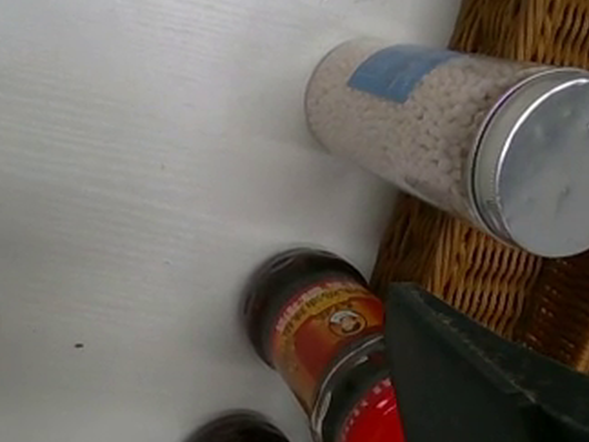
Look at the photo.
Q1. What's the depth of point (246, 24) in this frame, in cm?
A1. It's roughly 32.6 cm from the lens.

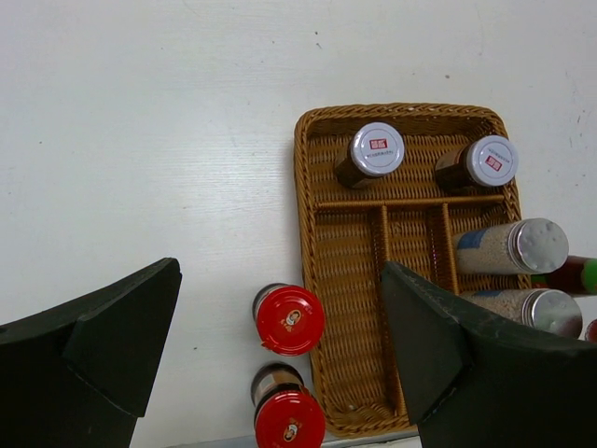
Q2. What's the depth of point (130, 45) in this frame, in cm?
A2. It's roughly 49.6 cm from the lens.

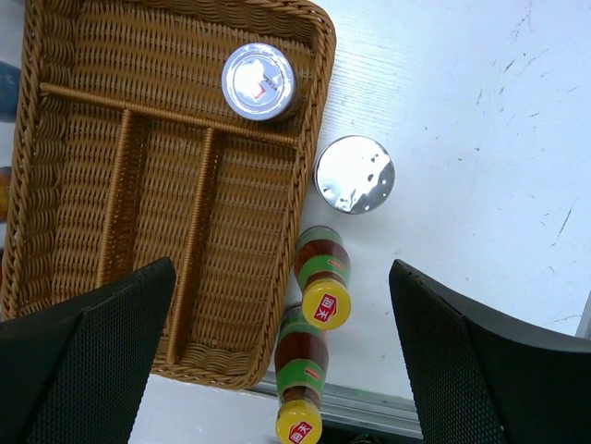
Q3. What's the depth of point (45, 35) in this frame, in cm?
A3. It's roughly 35.4 cm from the lens.

